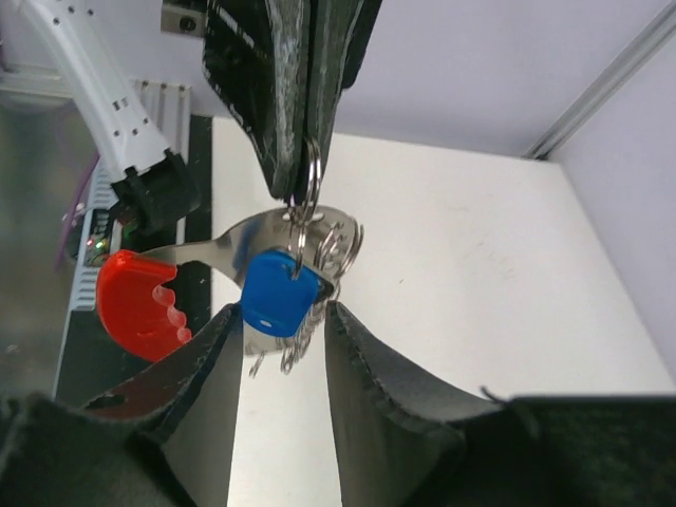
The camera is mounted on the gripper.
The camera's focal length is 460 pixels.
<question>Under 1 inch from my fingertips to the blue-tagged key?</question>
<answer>yes</answer>
